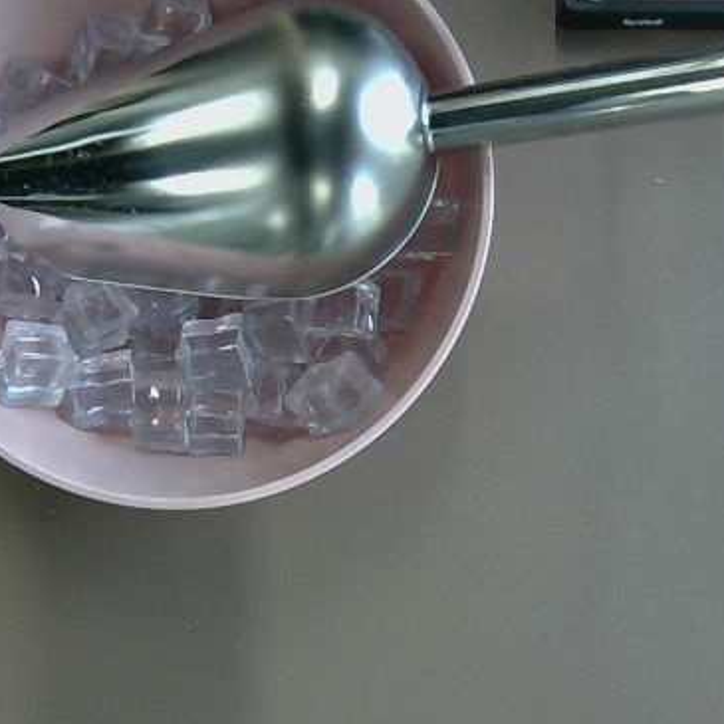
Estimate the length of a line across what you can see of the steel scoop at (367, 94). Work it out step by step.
Real size ~ 7.0 cm
Opposite edges: (328, 5), (420, 215)
Size in the image = sqrt((420 - 328)**2 + (215 - 5)**2) = 229 px
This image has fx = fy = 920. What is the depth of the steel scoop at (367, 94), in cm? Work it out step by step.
Depth = focal length * real size / size in the image = 920 * 7.0 / 229 = 28.1 cm
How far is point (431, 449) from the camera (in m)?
0.382
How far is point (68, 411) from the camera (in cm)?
33.2
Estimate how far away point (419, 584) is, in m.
0.381
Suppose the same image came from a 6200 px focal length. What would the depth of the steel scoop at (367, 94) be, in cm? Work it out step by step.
Depth = focal length * real size / size in the image = 6200 * 7.0 / 229 = 189.5 cm
